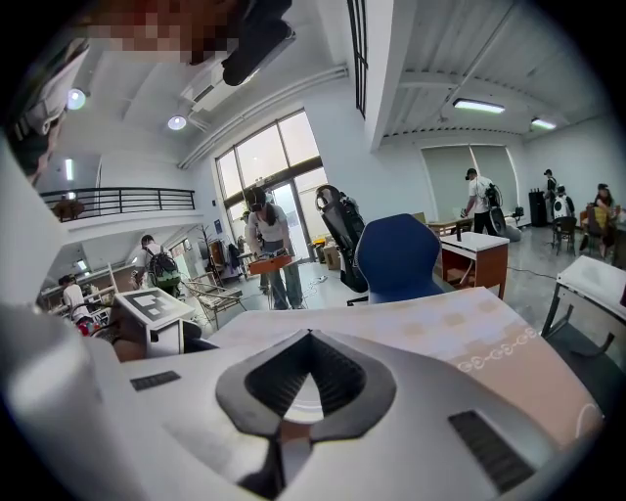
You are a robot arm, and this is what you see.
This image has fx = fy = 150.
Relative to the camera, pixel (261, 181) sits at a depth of 150.4 inches.
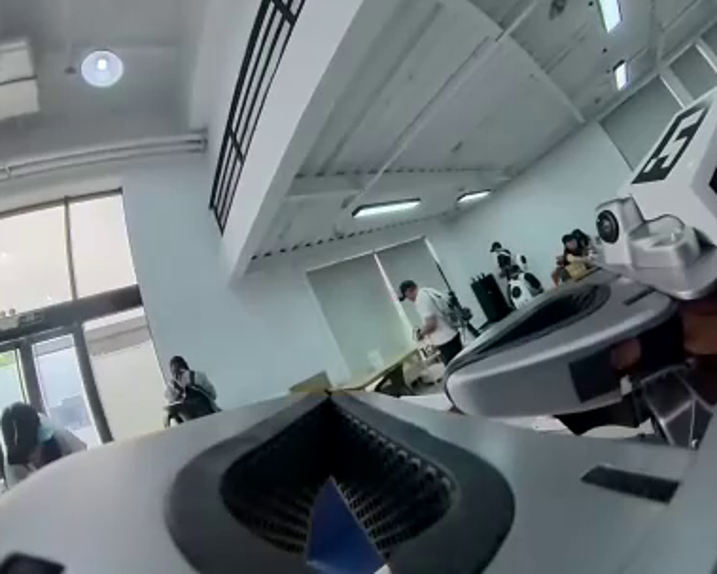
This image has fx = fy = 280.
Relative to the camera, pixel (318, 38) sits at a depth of 44.3 inches.
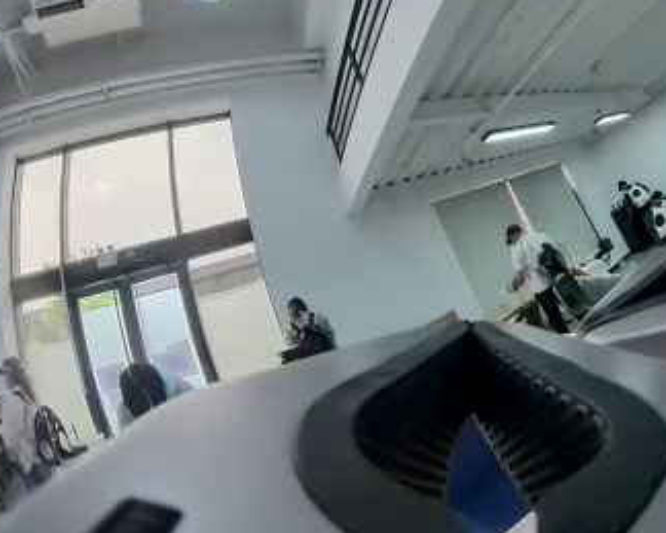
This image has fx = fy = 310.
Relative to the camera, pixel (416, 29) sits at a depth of 51.3 inches.
